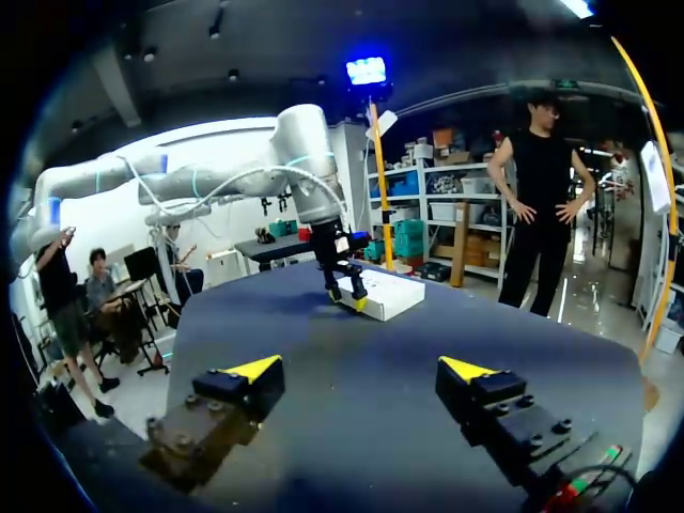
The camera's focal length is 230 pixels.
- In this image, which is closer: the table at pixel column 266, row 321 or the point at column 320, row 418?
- The point at column 320, row 418.
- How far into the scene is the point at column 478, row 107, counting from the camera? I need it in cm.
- 213.7 cm.
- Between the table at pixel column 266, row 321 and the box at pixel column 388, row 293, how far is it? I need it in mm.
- 296 mm.
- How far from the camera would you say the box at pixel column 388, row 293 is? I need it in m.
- 0.485 m.
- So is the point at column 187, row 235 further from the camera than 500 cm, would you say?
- No.
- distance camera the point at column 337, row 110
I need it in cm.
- 312.5 cm.
